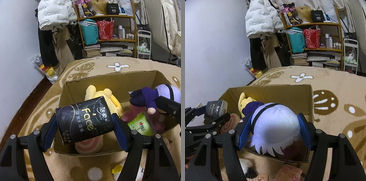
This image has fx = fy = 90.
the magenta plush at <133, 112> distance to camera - 18 cm
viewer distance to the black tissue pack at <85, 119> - 10 cm
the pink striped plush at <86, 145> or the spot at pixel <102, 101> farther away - The pink striped plush at <86, 145>
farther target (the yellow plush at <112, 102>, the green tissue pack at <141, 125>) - The yellow plush
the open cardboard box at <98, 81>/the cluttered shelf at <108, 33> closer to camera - The open cardboard box
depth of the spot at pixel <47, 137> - 7 cm
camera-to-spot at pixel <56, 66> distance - 103 cm
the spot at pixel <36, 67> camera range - 100 cm
